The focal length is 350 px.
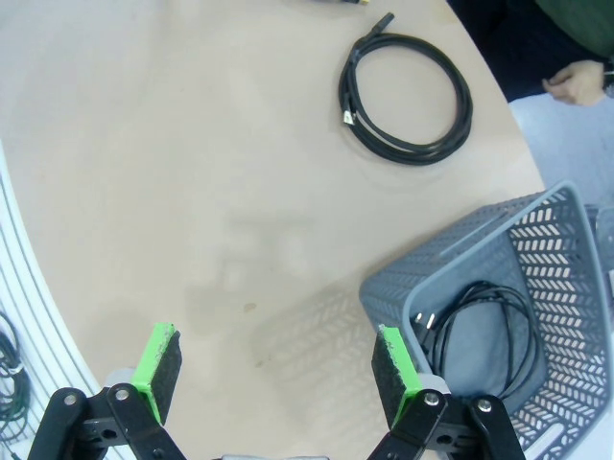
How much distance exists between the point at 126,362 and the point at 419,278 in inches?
11.44

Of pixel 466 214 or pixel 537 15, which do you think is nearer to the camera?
pixel 466 214

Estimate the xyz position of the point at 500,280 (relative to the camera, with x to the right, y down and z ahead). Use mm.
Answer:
(234, 51, 375)

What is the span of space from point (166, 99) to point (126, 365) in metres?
0.28

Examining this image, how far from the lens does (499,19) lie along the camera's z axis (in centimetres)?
55.8

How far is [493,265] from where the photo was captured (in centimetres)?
37.4

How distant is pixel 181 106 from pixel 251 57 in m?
0.09

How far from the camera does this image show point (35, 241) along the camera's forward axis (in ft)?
0.95

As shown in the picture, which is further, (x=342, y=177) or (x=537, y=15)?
(x=537, y=15)

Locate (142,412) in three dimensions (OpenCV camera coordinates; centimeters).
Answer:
(-4.1, 4.4, 7.3)

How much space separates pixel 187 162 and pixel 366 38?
0.781 feet

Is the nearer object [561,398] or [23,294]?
[23,294]

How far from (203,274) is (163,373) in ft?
0.75

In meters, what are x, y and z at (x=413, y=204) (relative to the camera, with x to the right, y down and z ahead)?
(0.113, -0.036, 0.360)

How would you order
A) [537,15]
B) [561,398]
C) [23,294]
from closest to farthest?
[23,294] → [561,398] → [537,15]

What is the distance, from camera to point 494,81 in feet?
1.27

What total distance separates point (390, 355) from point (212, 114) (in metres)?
0.30

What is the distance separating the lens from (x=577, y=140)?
1.48 meters

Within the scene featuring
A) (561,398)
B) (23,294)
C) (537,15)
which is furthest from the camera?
(537,15)

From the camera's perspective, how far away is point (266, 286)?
333 millimetres

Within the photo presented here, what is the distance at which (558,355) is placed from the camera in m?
0.36

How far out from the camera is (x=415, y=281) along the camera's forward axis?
0.794 ft

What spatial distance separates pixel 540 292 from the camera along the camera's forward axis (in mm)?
360
